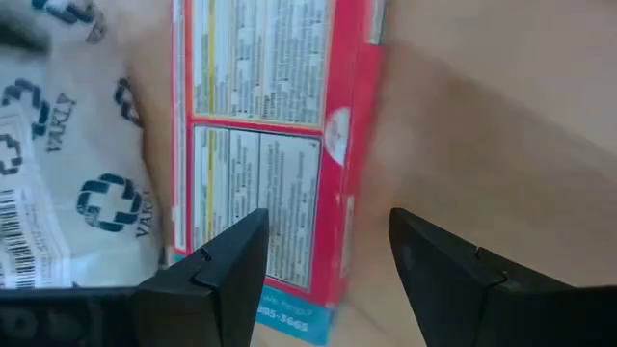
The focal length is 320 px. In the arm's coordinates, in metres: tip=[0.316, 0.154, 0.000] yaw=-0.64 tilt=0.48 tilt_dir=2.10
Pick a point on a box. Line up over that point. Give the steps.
Box: at (270, 125)
Where the gripper would land: (338, 226)
Error right in the picture ≈ -0.023 m
Error up in the picture ≈ 0.034 m
Picture right, in the arm's axes = (cos(yaw), sin(yaw)) = (cos(-0.64), sin(-0.64)) = (0.802, -0.597)
Picture up, in the arm's axes = (-sin(yaw), cos(yaw)) = (0.597, 0.802)
Move = error right * picture right + error up * picture up = -0.023 * (0.802, -0.597) + 0.034 * (0.597, 0.802) = (0.002, 0.041) m
Target = tip + move = (0.316, 0.154) + (0.002, 0.041) = (0.318, 0.195) m
Distance to move = sqrt(0.002^2 + 0.041^2) = 0.041 m
Lined up before moving (within 0.02 m)? 0.041 >= 0.02, so no
